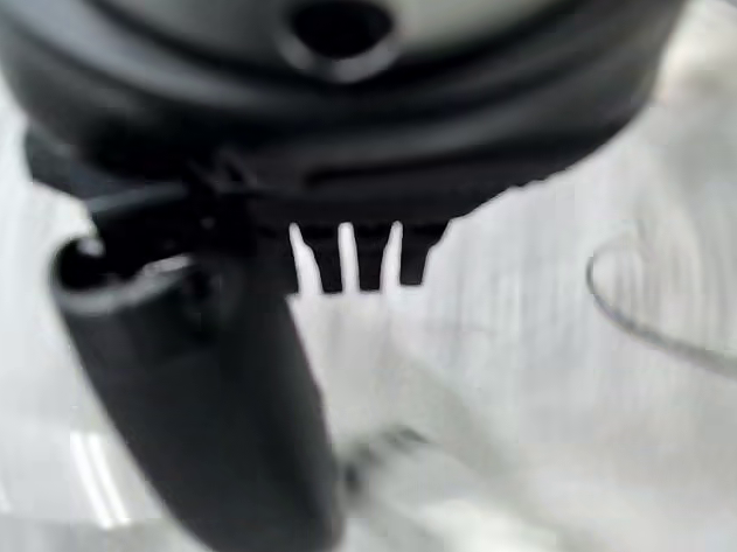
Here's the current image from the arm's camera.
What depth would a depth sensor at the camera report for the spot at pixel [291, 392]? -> roughly 6.4cm
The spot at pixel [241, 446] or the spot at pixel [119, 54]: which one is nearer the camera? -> the spot at pixel [119, 54]
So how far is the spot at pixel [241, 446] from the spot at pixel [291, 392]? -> roughly 1.2cm
